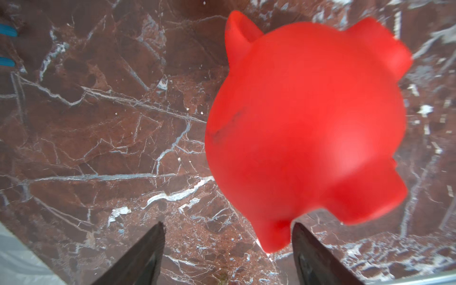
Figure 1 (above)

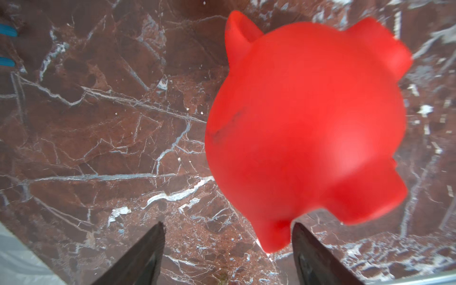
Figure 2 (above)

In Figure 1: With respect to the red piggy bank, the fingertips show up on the left side of the frame.
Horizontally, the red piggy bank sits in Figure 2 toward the right.
